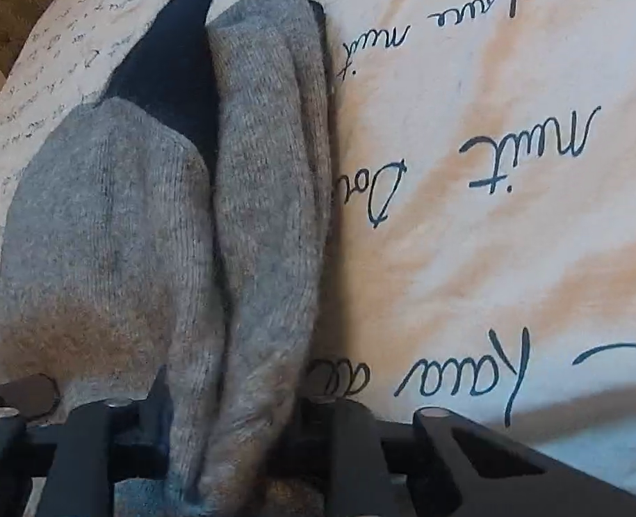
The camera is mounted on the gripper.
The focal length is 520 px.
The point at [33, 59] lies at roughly 639 mm from the camera.
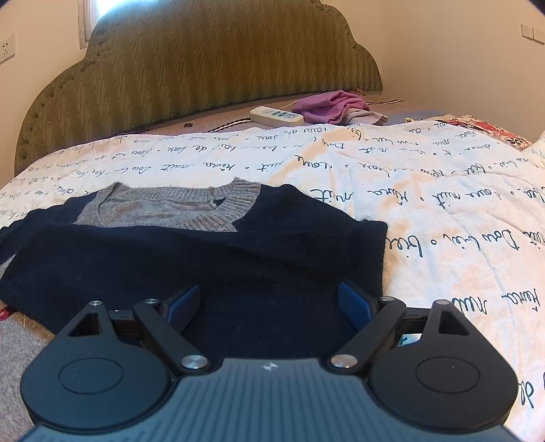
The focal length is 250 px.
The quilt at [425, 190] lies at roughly 223 mm from the camera.
